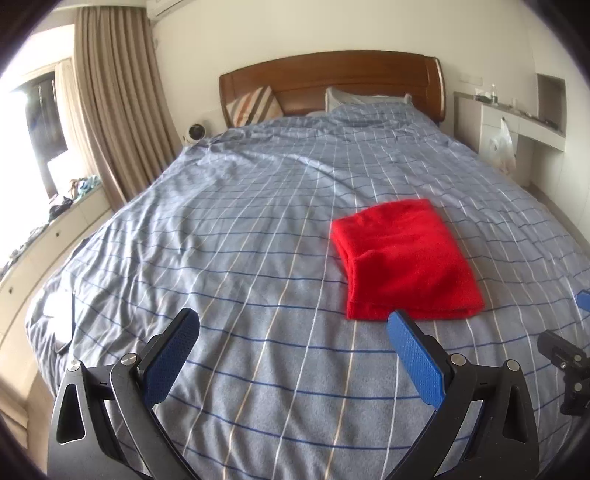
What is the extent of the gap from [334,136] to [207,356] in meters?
1.066

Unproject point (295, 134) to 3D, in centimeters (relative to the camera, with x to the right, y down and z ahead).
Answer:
(2.0, -58.4, 110.2)

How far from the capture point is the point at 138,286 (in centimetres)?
35.3

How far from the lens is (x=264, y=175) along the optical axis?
0.690m

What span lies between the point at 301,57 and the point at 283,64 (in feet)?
0.498

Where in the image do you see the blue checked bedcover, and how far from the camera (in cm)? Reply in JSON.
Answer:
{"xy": [240, 240], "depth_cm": 41.6}

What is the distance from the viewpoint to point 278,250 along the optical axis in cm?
37.7

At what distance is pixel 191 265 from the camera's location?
0.380 metres

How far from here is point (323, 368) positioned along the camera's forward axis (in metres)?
0.208

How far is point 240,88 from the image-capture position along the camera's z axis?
1524mm

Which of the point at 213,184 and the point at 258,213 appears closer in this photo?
the point at 258,213

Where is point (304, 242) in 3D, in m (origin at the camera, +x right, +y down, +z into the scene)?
(0.022, -0.004, 0.387)

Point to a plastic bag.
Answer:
(503,144)

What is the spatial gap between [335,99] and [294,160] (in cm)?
90.9

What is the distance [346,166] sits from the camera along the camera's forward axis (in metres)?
0.655

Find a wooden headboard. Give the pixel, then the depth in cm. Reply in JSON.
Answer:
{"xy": [332, 81], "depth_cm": 137.4}

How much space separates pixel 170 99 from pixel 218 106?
2.043 ft

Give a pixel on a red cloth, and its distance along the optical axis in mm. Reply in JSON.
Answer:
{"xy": [406, 259], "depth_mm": 258}

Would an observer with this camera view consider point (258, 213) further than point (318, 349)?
Yes

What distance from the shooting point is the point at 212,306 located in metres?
0.298

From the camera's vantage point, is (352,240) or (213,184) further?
(213,184)
